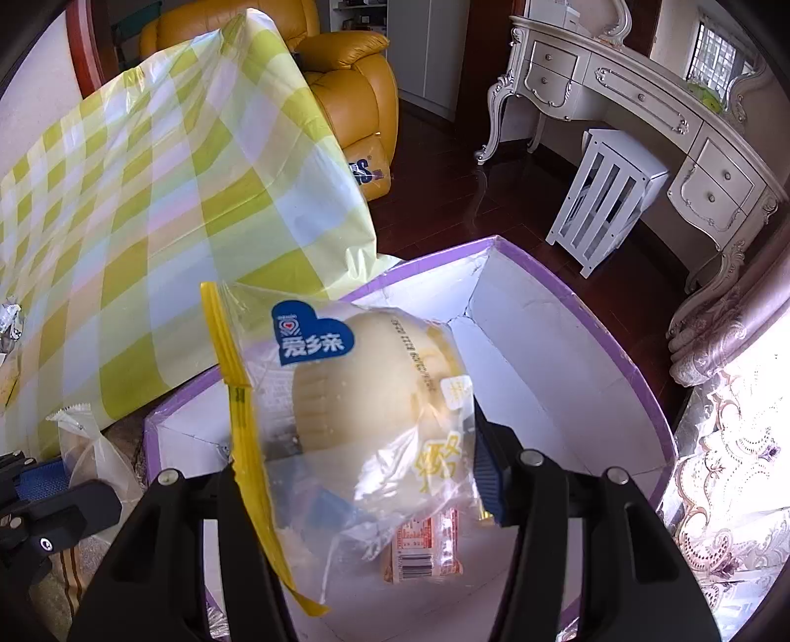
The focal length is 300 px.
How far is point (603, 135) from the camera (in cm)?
63.2
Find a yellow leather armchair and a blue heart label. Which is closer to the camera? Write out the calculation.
Yellow leather armchair: pixel (346, 84), depth ≈ 73.4 cm
Blue heart label: pixel (311, 336), depth ≈ 7.9 cm
Compare the depths: 7.9 < 73.4
Closer: blue heart label
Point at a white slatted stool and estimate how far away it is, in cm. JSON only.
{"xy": [608, 193], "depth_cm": 70.6}
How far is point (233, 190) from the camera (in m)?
0.21
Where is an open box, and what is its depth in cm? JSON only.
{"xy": [568, 306], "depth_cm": 20.6}
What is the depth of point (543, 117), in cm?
120.2
